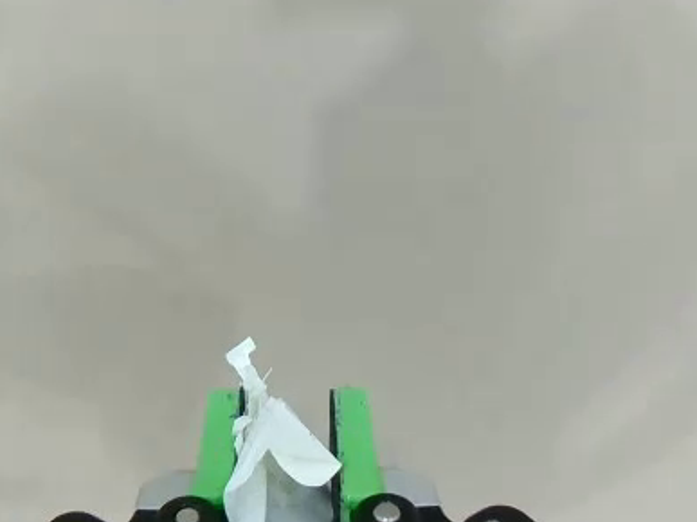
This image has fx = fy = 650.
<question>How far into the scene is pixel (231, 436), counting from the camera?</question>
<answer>about 4.9 in</answer>
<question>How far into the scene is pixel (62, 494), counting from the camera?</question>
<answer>about 9.6 in</answer>
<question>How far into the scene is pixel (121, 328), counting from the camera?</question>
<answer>about 8.1 in</answer>
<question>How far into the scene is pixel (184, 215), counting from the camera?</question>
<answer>about 7.4 in</answer>
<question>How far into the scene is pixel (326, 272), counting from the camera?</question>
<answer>about 7.5 in</answer>
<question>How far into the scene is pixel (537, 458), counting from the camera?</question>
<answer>about 8.3 in</answer>
